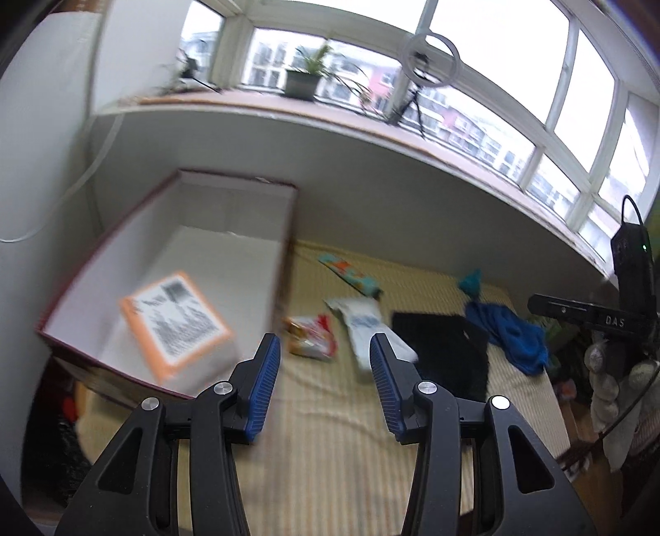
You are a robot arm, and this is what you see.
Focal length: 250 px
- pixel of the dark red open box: (223, 264)
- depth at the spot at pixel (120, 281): 0.218 m
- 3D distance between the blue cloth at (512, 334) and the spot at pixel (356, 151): 0.399 m
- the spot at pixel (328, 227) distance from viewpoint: 0.400 m
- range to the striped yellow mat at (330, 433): 0.209 m
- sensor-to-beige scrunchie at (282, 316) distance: not found
